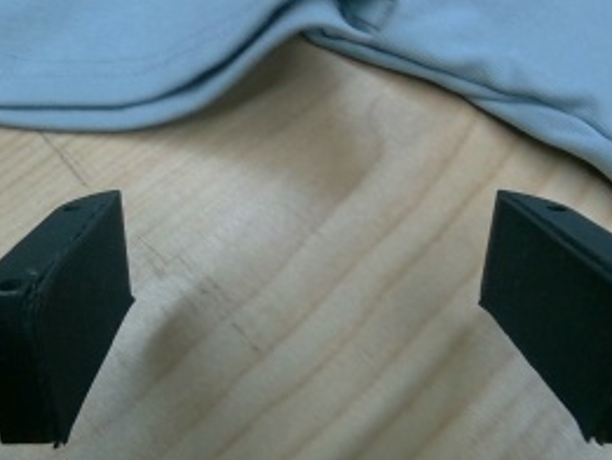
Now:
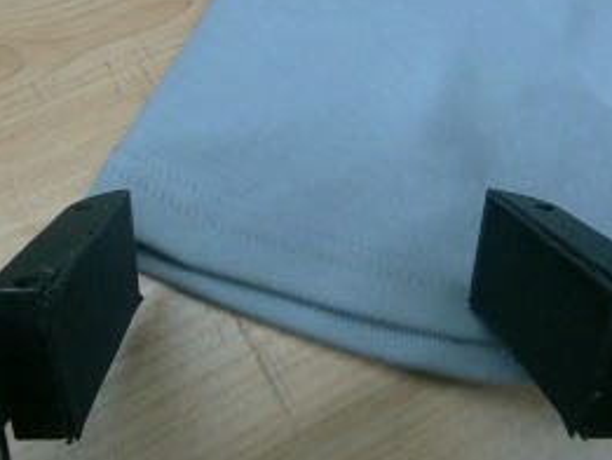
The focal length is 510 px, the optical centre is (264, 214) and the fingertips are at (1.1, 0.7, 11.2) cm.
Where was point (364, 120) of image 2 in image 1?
out of view
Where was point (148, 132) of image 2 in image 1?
out of view
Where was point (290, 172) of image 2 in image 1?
[72, 25]
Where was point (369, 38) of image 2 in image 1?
out of view
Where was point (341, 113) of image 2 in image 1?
out of view
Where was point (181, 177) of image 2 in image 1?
out of view
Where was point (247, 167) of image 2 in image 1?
[33, 28]
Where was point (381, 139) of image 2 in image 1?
out of view
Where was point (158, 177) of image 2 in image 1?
out of view
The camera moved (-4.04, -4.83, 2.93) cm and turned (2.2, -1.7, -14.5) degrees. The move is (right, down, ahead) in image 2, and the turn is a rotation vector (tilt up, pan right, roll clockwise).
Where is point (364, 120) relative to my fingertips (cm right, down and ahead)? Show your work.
Same point in image 1: out of view, so can't triangulate
Depth by eye: about 12.2 cm
Right of the camera = (x - centre x) * depth / focal length = (364 - 264) * 12.2 / 510 = 2.4 cm
Down from the camera = (y - centre y) * depth / focal length = (120 - 214) * 12.2 / 510 = -2.2 cm
From the fingertips = (right, down, depth) - fingertips = (2.4, -2.2, 12.2) - (1.1, 0.7, 11.2) = (1.3, -2.9, 1.0) cm
Between the fingers? no
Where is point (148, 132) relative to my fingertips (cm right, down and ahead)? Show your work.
Same point in image 1: out of view, so can't triangulate
Depth by eye: about 13.1 cm
Right of the camera = (x - centre x) * depth / focal length = (148 - 264) * 13.1 / 510 = -3.0 cm
Down from the camera = (y - centre y) * depth / focal length = (132 - 214) * 13.1 / 510 = -2.1 cm
From the fingertips = (right, down, depth) - fingertips = (-3.0, -2.1, 13.1) - (1.1, 0.7, 11.2) = (-4.1, -2.8, 1.9) cm
Between the fingers? no
